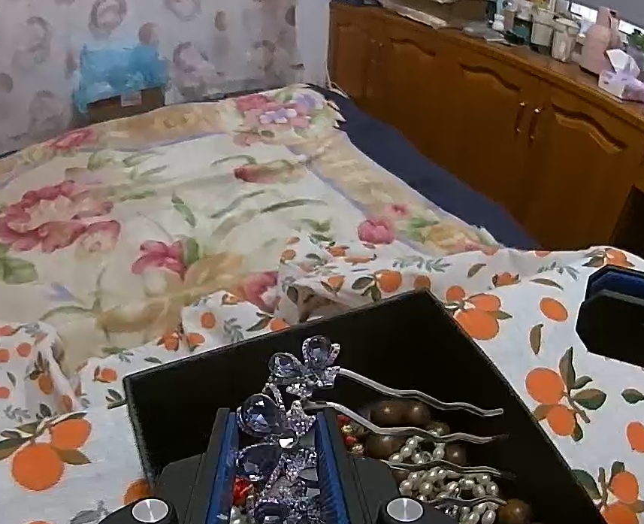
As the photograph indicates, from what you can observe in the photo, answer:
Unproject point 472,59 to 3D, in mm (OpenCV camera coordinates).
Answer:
(517, -691, 1407)

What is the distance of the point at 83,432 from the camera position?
7.09 inches

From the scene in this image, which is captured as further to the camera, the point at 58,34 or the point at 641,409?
the point at 58,34

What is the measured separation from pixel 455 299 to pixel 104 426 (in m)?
0.378

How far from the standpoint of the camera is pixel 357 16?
6.038ft

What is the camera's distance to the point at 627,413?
0.711 ft

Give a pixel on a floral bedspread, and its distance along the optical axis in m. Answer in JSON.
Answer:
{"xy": [127, 216], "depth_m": 0.817}

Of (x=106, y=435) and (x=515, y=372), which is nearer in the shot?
(x=106, y=435)

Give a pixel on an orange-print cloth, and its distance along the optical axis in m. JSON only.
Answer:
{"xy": [615, 397], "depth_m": 0.226}

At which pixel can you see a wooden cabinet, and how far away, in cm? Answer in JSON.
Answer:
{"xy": [540, 126], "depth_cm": 125.5}

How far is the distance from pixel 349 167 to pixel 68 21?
51.91 inches

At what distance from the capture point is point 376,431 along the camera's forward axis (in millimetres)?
185

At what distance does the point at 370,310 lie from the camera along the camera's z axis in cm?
18.2

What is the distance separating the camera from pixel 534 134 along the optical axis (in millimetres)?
1283

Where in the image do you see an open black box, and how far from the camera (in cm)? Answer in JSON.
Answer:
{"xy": [540, 458], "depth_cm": 14.2}

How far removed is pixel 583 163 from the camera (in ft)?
3.809

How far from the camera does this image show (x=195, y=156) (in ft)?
3.363

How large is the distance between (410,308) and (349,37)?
2045mm

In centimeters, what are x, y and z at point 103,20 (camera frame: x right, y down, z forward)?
(-82.9, -98.2, 150.5)

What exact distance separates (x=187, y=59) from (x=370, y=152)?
1.107 meters

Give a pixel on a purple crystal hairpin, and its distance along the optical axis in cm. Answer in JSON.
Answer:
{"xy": [278, 464], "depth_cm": 11.1}

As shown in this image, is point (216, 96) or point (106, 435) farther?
point (216, 96)
